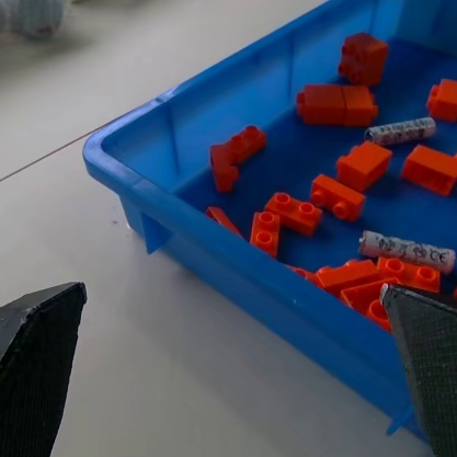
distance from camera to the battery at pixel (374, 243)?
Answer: Somewhere near 22.1 centimeters.
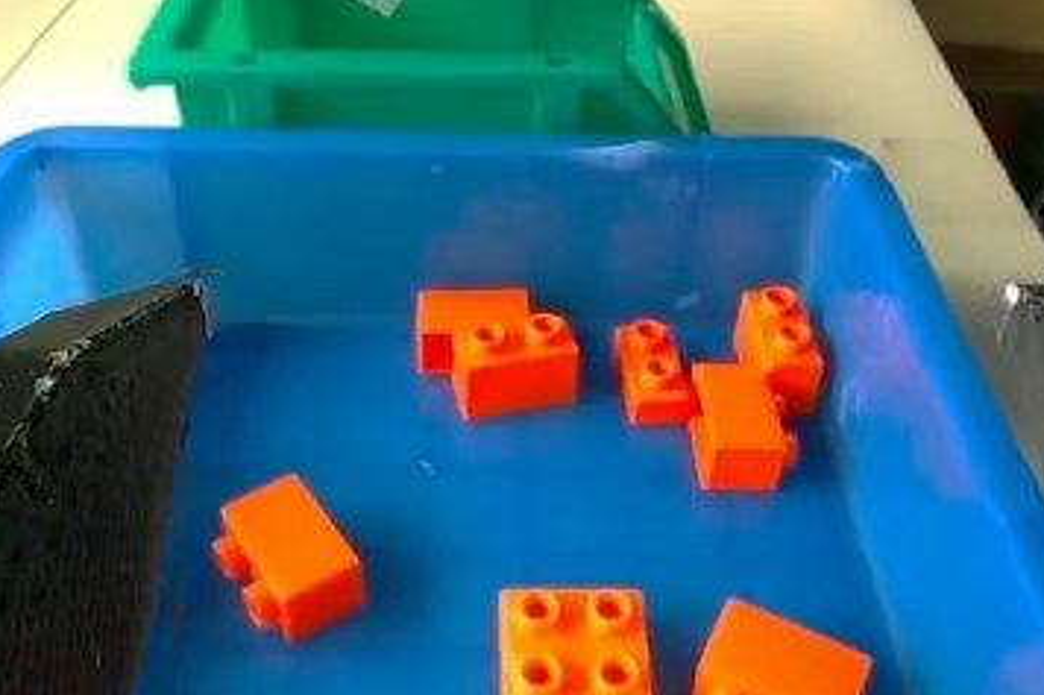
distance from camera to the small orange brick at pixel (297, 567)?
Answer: Somewhere near 24.3 centimeters.
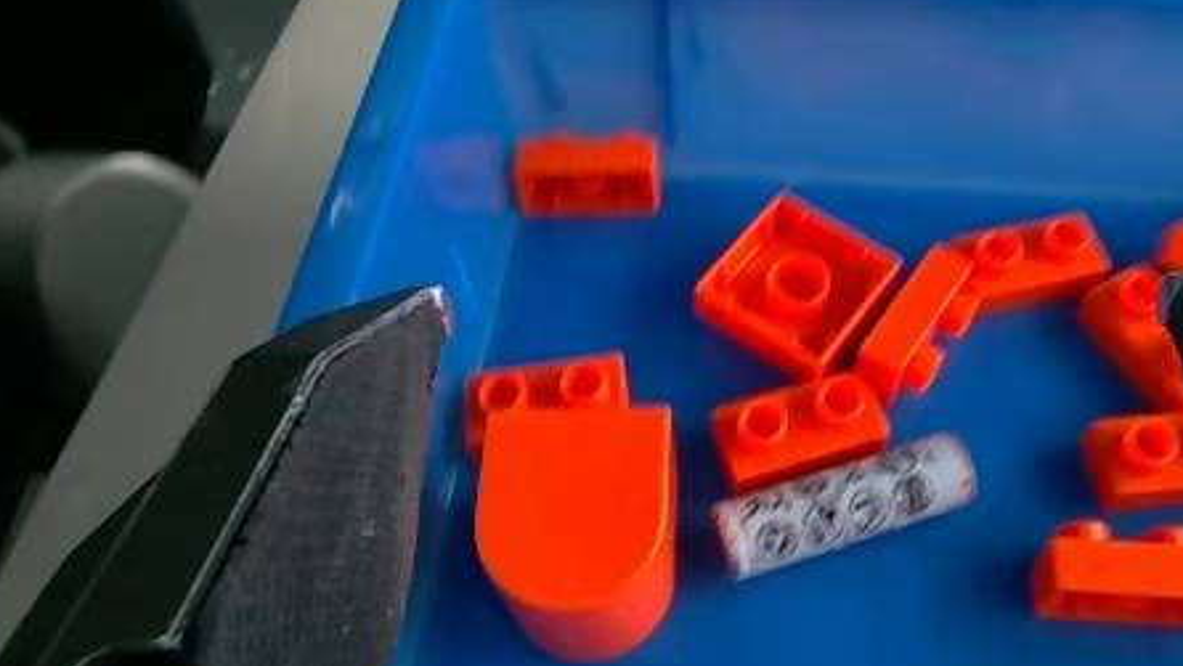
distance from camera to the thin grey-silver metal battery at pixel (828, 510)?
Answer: Somewhere near 18.1 centimeters.
